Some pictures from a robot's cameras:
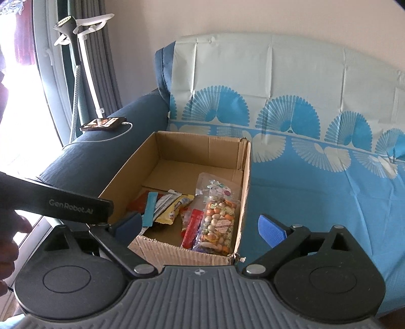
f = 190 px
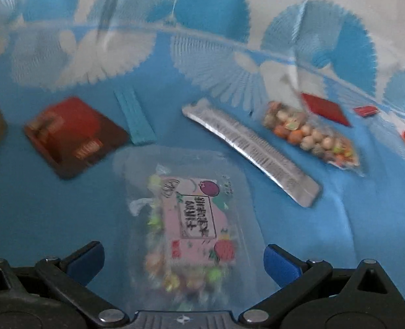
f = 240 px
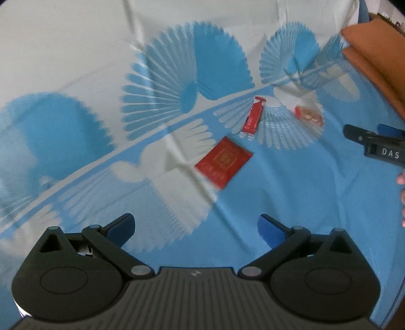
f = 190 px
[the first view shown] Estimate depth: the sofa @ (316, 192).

approximately 19.2 in

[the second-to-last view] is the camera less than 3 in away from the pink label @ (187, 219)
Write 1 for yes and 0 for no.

0

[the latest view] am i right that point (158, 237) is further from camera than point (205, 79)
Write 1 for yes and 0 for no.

0

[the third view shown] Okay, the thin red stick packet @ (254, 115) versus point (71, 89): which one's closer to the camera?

point (71, 89)

